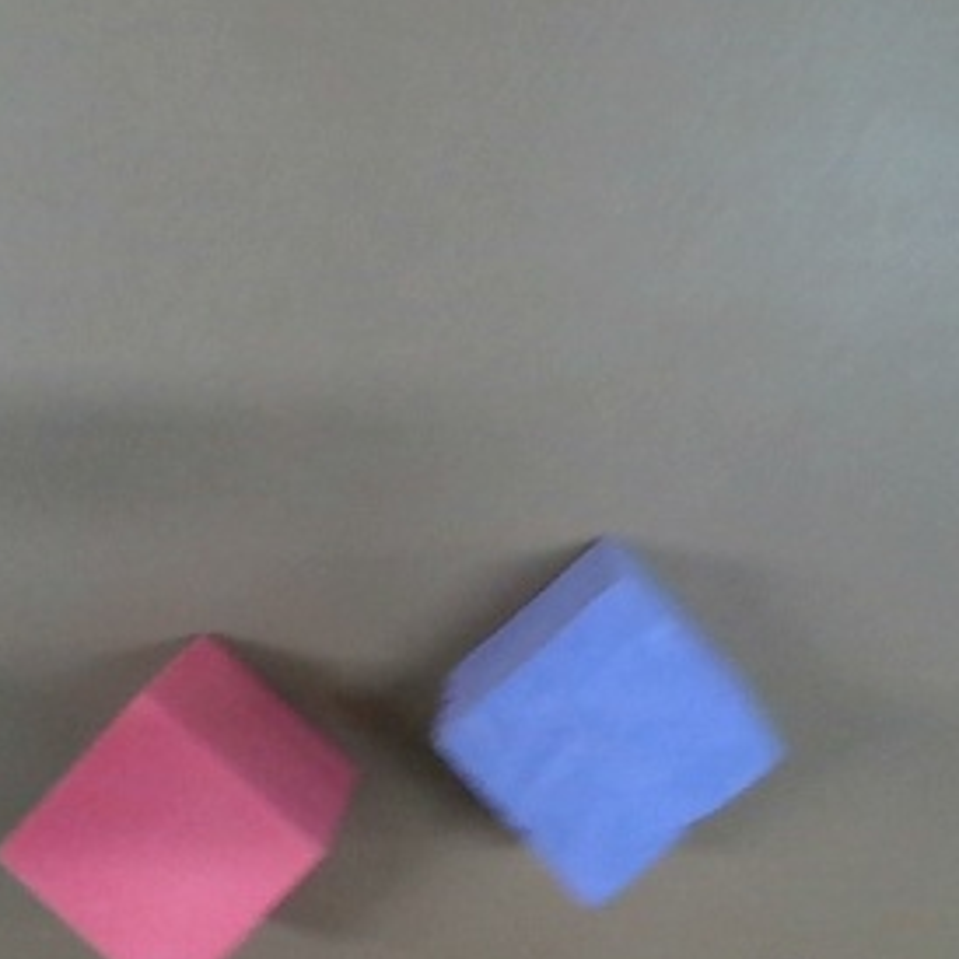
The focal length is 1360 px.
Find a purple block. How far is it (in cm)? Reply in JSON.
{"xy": [607, 719], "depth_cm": 31.8}
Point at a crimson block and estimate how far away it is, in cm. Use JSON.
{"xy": [180, 813], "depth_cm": 32.2}
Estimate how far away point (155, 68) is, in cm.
35.9
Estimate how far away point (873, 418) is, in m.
0.361
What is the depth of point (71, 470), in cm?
37.6
